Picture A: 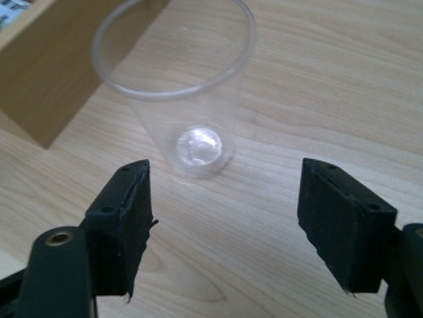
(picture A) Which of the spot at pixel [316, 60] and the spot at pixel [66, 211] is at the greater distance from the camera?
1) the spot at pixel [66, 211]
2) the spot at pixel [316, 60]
2
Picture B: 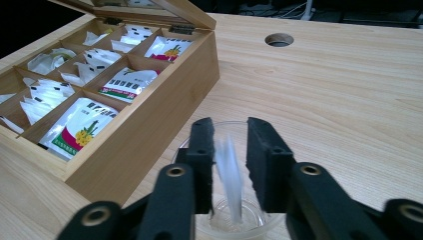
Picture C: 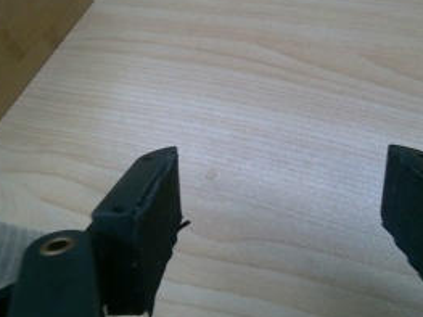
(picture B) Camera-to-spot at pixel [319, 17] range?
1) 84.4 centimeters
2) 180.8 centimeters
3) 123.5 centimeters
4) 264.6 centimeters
2
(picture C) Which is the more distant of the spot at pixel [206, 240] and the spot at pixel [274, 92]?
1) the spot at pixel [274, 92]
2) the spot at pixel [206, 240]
1
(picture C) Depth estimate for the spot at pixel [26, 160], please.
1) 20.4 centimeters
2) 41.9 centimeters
1
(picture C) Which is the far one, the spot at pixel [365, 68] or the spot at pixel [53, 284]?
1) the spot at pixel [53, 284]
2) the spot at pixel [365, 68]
2
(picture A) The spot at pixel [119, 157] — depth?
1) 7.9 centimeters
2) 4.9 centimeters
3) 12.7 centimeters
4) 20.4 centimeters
4
